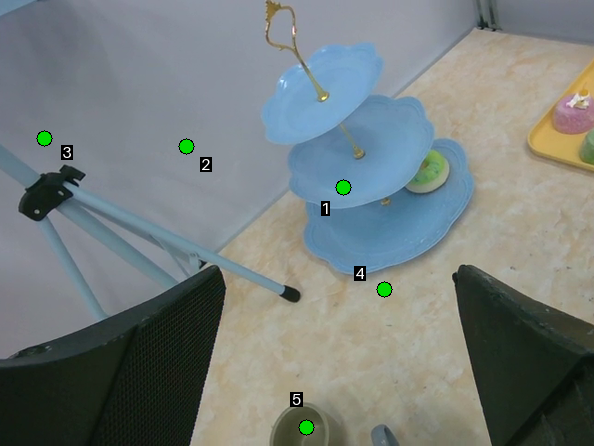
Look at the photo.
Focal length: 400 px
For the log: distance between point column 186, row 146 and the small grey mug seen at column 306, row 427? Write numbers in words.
forty-five centimetres
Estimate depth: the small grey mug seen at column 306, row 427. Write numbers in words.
forty-three centimetres
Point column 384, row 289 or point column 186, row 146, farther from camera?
point column 186, row 146
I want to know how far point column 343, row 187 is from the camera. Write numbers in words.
forty-nine centimetres
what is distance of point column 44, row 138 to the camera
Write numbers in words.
fifty-eight centimetres
